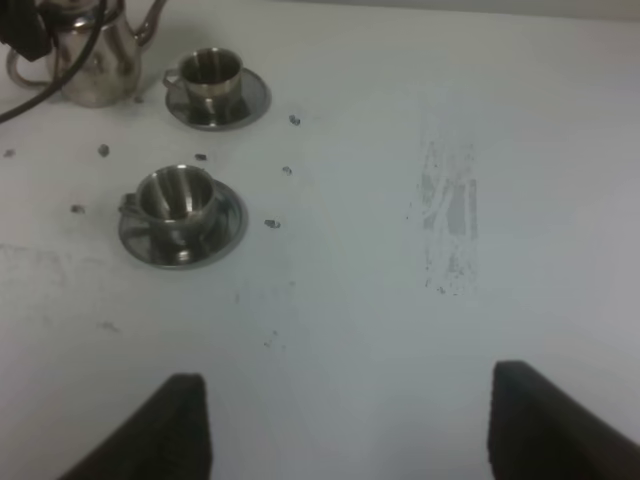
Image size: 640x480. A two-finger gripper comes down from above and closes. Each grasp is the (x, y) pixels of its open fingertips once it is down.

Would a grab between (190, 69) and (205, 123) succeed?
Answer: Yes

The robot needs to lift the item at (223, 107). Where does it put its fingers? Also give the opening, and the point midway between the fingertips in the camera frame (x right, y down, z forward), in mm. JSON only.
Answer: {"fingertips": [[172, 111], [262, 91]], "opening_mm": 86, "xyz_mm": [-92, -132, 557]}

